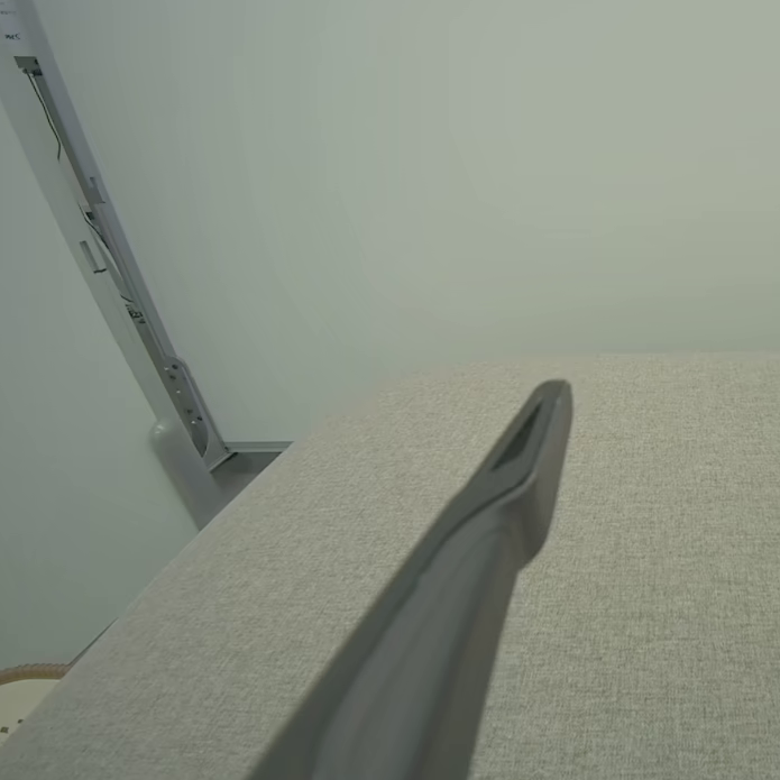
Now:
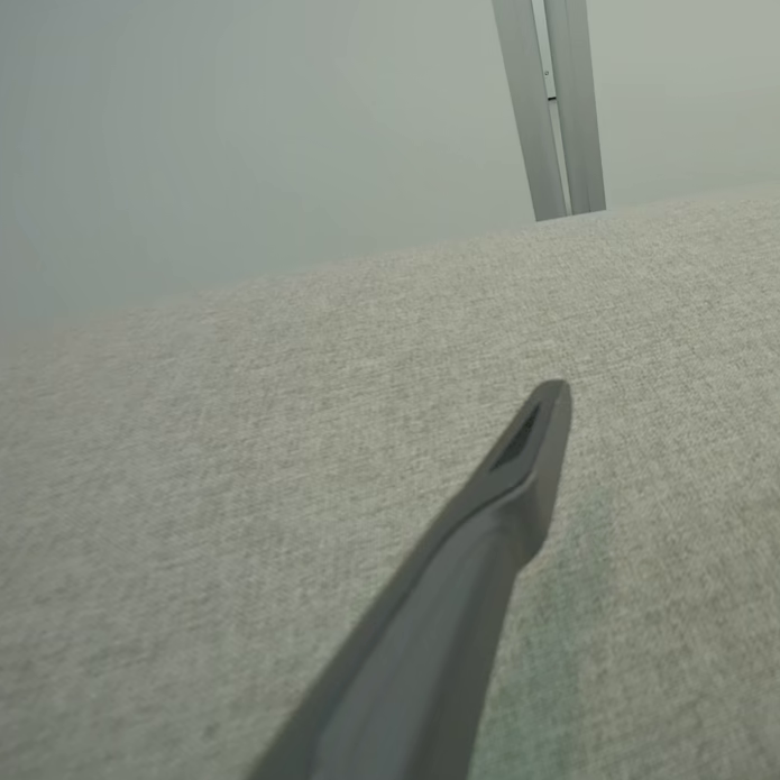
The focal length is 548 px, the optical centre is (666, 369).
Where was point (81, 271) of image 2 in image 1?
[535, 316]
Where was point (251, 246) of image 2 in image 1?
[629, 320]
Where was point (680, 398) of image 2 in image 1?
out of view
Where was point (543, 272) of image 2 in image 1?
out of view
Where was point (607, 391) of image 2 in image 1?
out of view
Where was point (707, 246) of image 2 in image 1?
out of view
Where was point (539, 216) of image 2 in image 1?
out of view
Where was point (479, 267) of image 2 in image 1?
out of view
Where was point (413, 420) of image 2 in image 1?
out of view
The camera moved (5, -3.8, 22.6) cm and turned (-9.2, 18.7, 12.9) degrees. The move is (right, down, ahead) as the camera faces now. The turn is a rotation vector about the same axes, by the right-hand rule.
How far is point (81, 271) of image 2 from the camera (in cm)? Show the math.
In image 1: (535, 316)
Lens distortion: too large to triangulate
Depth ~ 44.3 cm
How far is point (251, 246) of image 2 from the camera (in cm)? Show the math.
In image 1: (629, 320)
Lens distortion: too large to triangulate
Depth ~ 48.5 cm
